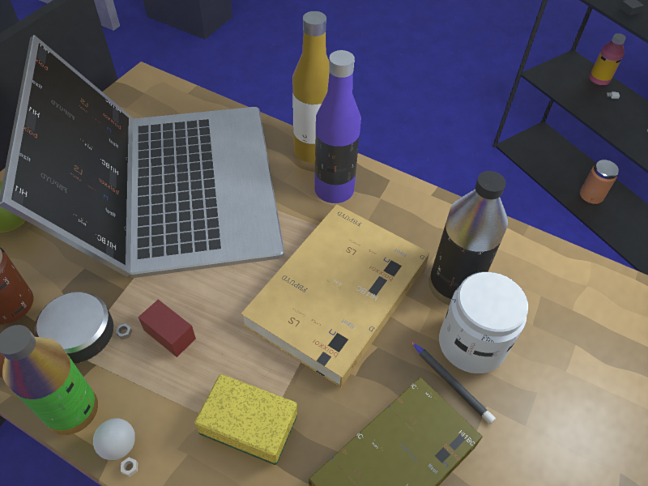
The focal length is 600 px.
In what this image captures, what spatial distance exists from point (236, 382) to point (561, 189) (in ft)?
4.55

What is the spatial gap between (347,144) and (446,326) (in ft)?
0.88

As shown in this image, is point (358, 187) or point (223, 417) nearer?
point (223, 417)

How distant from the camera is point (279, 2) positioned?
2.33 meters

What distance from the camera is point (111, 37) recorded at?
2.16 meters

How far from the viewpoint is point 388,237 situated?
0.80 meters

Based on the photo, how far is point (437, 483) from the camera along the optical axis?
60.8cm

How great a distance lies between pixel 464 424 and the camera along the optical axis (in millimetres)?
640

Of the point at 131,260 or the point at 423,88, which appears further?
the point at 423,88

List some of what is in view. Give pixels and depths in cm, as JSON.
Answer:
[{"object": "book", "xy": [335, 293], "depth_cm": 74.8}, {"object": "bottle", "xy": [470, 236], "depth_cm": 66.4}, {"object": "block", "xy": [167, 327], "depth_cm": 70.8}]

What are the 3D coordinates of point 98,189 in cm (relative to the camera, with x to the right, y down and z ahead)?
(-30.1, -7.1, 79.5)

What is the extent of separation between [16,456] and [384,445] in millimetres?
989

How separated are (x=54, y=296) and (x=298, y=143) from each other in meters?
0.40

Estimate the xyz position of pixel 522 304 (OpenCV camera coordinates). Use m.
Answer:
(0.219, 0.068, 0.657)

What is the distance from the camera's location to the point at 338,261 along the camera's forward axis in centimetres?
77.8

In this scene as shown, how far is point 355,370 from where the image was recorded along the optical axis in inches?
28.29

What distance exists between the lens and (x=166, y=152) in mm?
913
